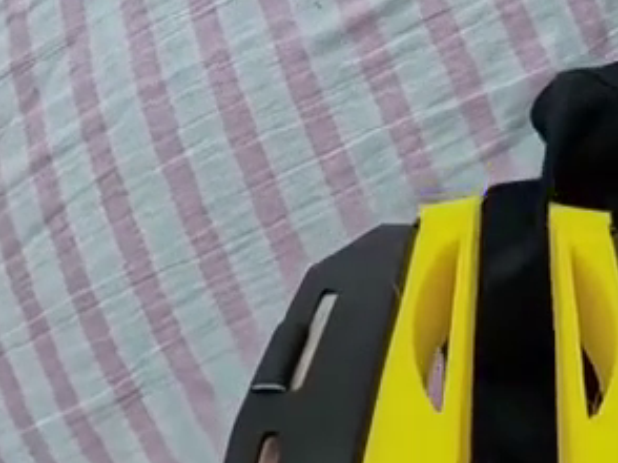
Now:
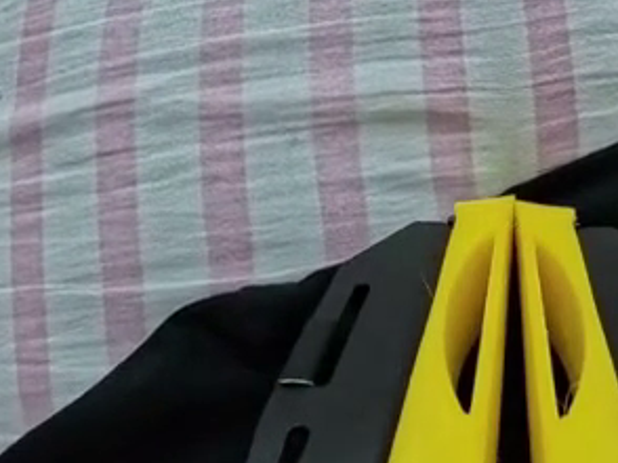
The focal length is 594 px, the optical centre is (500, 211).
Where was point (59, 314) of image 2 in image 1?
[433, 130]
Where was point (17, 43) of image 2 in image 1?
out of view
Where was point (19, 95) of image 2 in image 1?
[337, 2]
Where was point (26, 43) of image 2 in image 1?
out of view
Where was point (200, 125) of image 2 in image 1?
out of view
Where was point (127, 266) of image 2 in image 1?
[475, 82]
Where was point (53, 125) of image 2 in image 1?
[379, 13]
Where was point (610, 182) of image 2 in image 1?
out of view
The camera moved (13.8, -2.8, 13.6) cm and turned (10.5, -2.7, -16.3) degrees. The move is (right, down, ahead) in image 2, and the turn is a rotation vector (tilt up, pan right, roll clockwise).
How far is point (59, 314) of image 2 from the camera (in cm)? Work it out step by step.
Match in image 1: (433, 130)
Lens distortion: too large to triangulate
Estimated depth ≈ 17.1 cm
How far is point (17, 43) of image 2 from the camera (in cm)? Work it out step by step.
Match in image 1: out of view, so can't triangulate
Estimated depth ≈ 18.4 cm
